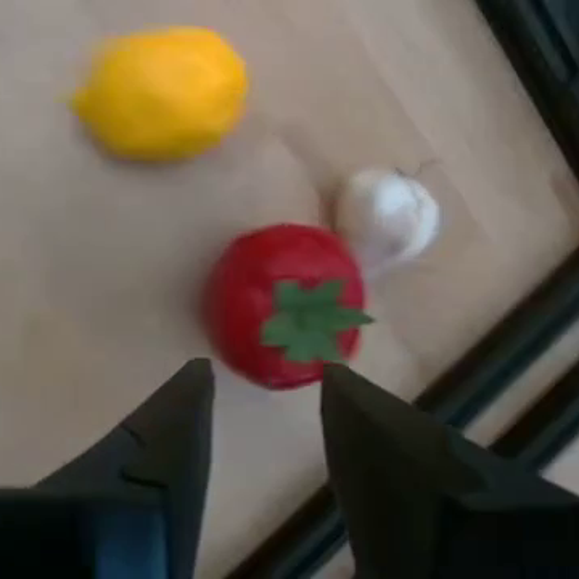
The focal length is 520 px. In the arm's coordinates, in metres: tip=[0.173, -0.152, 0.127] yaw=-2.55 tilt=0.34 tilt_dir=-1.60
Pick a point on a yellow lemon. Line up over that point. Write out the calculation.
Yellow lemon: pixel (161, 97)
Where the gripper would land: (188, 308)
Gap right in the image ~ -0.016 m
Gap up in the image ~ 0.080 m
Image right, in the arm's axes = (cos(yaw), sin(yaw)) = (cos(-2.55), sin(-2.55)) = (-0.830, -0.558)
Image up, in the arm's axes = (-sin(yaw), cos(yaw)) = (0.558, -0.830)
Move = gap right * image right + gap up * image up = -0.016 * (-0.830, -0.558) + 0.080 * (0.558, -0.830) = (0.058, -0.057) m
New position = tip + move = (0.173, -0.152) + (0.058, -0.057) = (0.231, -0.209) m
Distance to move = sqrt(0.058**2 + (-0.057)**2) = 0.081 m
Already lined up (within 0.02 m)? 0.081 >= 0.02, so no
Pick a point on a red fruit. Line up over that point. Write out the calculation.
Red fruit: pixel (282, 304)
Where the gripper would land: (188, 308)
Gap right in the image ~ 0.027 m
Gap up in the image ~ 0.007 m
Image right, in the arm's axes = (cos(yaw), sin(yaw)) = (cos(-2.55), sin(-2.55)) = (-0.830, -0.558)
Image up, in the arm's axes = (-sin(yaw), cos(yaw)) = (0.558, -0.830)
Move = gap right * image right + gap up * image up = 0.027 * (-0.830, -0.558) + 0.007 * (0.558, -0.830) = (-0.019, -0.021) m
New position = tip + move = (0.173, -0.152) + (-0.019, -0.021) = (0.154, -0.173) m
Distance to move = sqrt((-0.019)**2 + (-0.021)**2) = 0.028 m
Already lined up (within 0.02 m)? 0.028 >= 0.02, so no
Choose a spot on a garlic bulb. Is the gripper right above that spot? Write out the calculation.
Garlic bulb: pixel (386, 208)
Where the gripper would land: (188, 308)
Gap right in the image ~ 0.079 m
Gap up in the image ~ 0.044 m
Image right, in the arm's axes = (cos(yaw), sin(yaw)) = (cos(-2.55), sin(-2.55)) = (-0.830, -0.558)
Image up, in the arm's axes = (-sin(yaw), cos(yaw)) = (0.558, -0.830)
Move = gap right * image right + gap up * image up = 0.079 * (-0.830, -0.558) + 0.044 * (0.558, -0.830) = (-0.041, -0.081) m
New position = tip + move = (0.173, -0.152) + (-0.041, -0.081) = (0.132, -0.233) m
Distance to move = sqrt((-0.041)**2 + (-0.081)**2) = 0.091 m
Lined up (within 0.02 m)? 0.091 >= 0.02, so no
